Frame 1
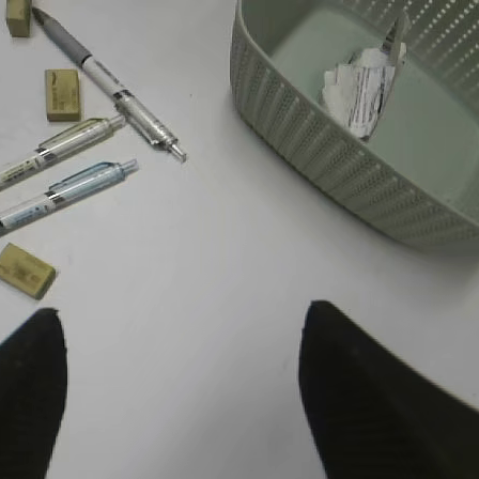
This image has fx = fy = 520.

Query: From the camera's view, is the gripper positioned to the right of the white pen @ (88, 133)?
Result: Yes.
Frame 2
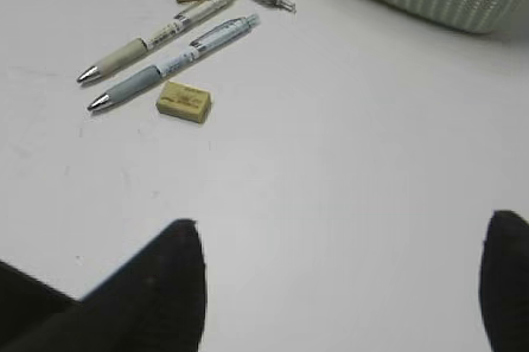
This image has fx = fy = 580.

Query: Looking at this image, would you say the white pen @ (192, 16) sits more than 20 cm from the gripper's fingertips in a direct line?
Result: Yes.
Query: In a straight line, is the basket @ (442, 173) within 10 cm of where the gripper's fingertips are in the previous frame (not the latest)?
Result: No.
